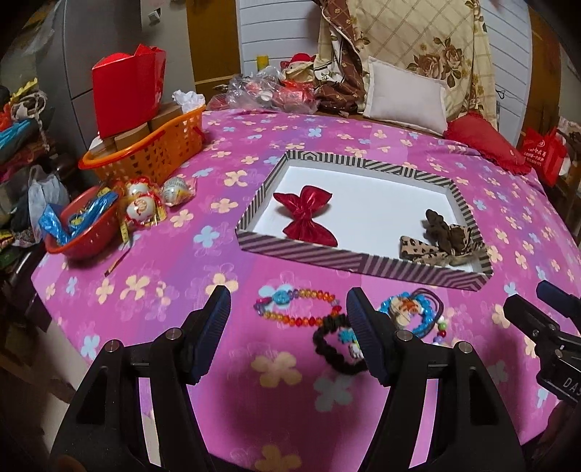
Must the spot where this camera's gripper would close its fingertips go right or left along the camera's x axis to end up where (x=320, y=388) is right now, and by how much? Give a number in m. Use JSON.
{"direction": "right", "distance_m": 0.030}

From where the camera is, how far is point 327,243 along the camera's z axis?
0.887ft

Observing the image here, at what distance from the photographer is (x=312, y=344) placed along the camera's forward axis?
19.5 centimetres

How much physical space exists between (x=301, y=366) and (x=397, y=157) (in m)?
0.478

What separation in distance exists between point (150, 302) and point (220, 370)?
0.407 ft

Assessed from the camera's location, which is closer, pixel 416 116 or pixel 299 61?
pixel 416 116

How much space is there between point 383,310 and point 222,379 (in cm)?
17.3

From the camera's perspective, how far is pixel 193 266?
0.265 m

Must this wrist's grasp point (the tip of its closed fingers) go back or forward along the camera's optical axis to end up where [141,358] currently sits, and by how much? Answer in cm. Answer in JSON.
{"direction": "back", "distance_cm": 6.8}

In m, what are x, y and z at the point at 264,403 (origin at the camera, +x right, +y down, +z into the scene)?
(-0.020, 0.144, 0.156)

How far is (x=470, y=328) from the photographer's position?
0.181m

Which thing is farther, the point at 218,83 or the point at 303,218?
the point at 218,83

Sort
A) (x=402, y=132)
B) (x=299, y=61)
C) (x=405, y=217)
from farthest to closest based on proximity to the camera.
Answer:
1. (x=299, y=61)
2. (x=402, y=132)
3. (x=405, y=217)

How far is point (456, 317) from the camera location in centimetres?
19.4

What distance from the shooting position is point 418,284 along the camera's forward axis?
232 mm

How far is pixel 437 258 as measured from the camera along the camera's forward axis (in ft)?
0.759

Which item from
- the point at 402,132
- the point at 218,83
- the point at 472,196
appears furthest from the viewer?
the point at 218,83

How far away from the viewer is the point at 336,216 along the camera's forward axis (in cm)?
31.8

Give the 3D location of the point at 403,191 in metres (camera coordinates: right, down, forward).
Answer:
(0.209, -0.084, 0.361)

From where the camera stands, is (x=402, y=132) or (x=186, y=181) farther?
(x=402, y=132)

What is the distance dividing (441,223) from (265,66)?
117.2cm

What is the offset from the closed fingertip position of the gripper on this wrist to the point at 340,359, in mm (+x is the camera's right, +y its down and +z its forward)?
(49, 78, 51)

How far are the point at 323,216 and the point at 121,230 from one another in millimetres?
316

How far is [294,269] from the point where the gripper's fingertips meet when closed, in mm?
129

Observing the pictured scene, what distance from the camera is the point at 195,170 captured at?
449mm

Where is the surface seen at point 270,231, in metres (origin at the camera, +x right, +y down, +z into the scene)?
(-0.023, -0.008, 0.301)

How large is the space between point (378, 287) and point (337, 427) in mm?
157
